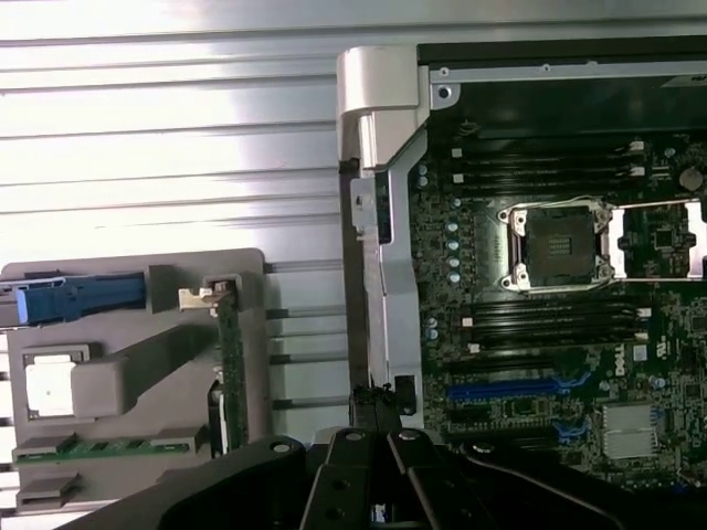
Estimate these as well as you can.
The distance from the camera to the surface at (265, 144) is 37.2cm.
Between the surface at (433, 159) and the tray at (133, 366), the one that lies farther from the camera is the surface at (433, 159).
In this image, the depth of the gpu at (229, 377) is roughly 30.3cm.
The surface at (138, 78) appears at a camera distance of 36.6cm.
The surface at (655, 458) has a depth from the camera of 37.0cm.
The surface at (570, 390) sits 36.7cm from the camera.
From the lens, the surface at (261, 384) is about 37.4cm away.
